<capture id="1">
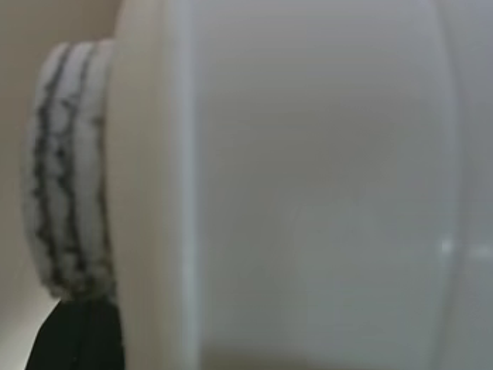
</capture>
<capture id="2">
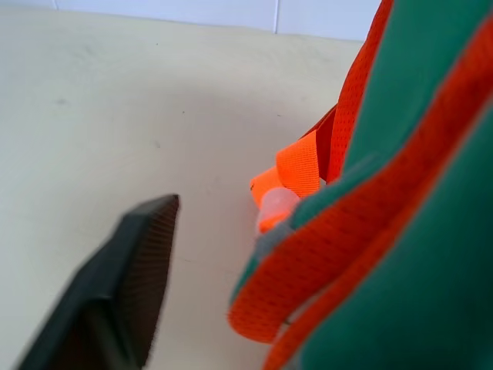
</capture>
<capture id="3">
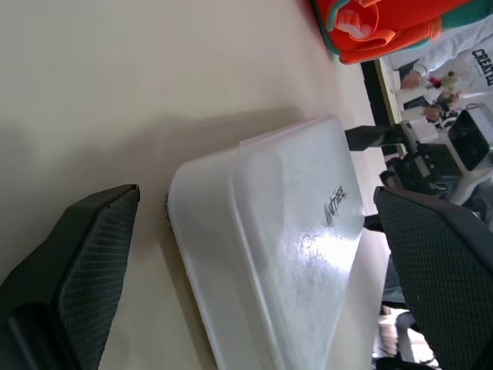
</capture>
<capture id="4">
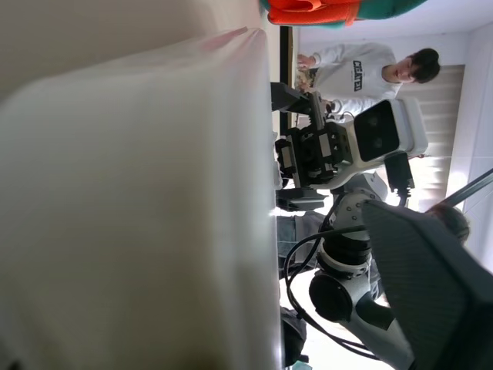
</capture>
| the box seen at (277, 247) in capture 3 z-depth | 100 mm. |
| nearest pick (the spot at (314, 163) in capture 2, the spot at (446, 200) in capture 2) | The spot at (446, 200) in capture 2. |
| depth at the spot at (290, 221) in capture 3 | 114 mm. |
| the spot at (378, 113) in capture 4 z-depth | 248 mm. |
